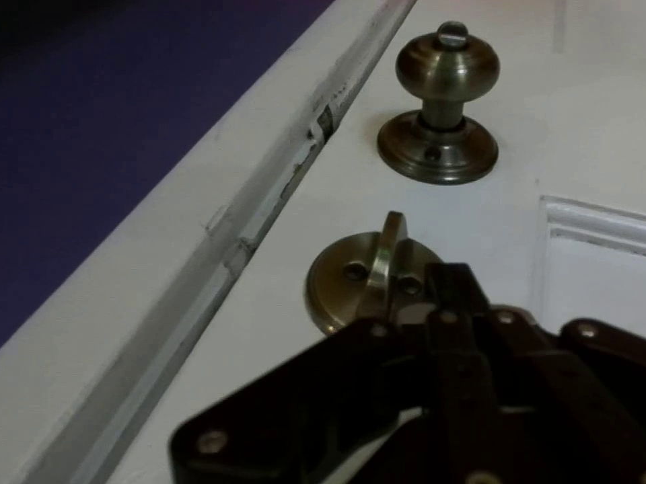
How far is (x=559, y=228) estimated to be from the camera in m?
0.256

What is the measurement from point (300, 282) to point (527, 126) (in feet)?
0.608

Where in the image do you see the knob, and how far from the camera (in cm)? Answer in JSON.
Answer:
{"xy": [448, 70], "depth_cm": 23.4}

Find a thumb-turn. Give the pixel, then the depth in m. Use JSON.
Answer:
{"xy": [385, 259], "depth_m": 0.189}

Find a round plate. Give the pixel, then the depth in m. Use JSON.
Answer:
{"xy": [338, 269], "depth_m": 0.208}

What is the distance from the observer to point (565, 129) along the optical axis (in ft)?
0.981

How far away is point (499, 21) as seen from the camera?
412 mm

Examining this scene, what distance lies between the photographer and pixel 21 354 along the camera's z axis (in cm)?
16.8

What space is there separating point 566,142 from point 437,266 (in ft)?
0.592

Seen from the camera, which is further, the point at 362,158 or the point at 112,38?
the point at 112,38

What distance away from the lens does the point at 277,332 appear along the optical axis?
0.195m

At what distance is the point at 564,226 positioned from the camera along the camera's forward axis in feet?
0.840

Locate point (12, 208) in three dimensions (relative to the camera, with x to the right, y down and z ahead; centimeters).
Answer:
(-14.8, -1.6, 24.7)

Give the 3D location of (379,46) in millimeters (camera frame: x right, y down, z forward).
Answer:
(44, -150, 375)

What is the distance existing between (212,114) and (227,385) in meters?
0.182

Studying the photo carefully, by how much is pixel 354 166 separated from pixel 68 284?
5.90 inches

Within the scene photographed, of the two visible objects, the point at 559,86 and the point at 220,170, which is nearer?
the point at 220,170

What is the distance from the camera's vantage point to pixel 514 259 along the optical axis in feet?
0.734

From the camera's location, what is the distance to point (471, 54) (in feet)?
0.773
